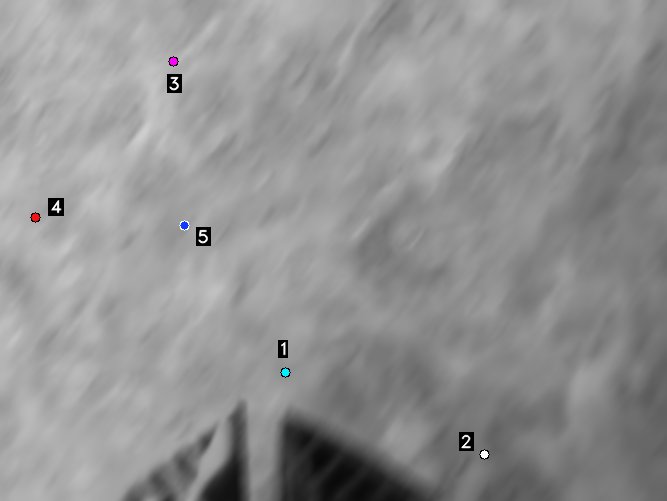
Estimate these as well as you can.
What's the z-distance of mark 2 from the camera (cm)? 15.4 centimeters
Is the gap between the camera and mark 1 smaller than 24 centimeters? yep
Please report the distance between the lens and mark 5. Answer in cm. 17.4 centimeters
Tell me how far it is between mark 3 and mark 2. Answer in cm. 9.3 centimeters
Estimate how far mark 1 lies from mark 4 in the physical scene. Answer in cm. 5.6 centimeters
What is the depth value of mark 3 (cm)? 18.6 centimeters
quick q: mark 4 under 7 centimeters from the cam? nope
